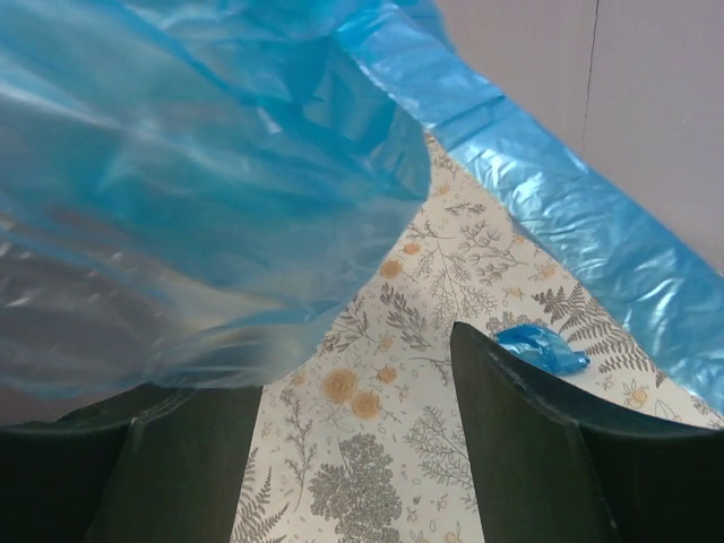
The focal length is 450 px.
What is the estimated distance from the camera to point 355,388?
1.585 feet

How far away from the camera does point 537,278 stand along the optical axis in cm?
48.7

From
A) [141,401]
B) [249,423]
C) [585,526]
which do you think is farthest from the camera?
[249,423]

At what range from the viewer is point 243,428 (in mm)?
122

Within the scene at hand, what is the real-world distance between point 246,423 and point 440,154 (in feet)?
1.987

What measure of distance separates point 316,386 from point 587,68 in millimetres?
434

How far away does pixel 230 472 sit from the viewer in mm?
111

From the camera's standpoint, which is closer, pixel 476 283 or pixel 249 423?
pixel 249 423

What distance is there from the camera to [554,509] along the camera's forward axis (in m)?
0.071

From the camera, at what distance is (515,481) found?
0.294 ft

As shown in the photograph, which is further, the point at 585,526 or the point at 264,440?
the point at 264,440

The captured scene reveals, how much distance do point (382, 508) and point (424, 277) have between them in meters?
0.258

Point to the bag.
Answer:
[181, 170]

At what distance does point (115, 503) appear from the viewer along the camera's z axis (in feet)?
0.205

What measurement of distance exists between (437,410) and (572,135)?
345 mm

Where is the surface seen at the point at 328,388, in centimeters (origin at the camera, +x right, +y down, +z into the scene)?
(-3.8, 12.4, 49.4)

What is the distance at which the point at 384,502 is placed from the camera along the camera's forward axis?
1.325 feet

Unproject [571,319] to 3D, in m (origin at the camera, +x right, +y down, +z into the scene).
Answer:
(0.211, 0.043, 0.446)
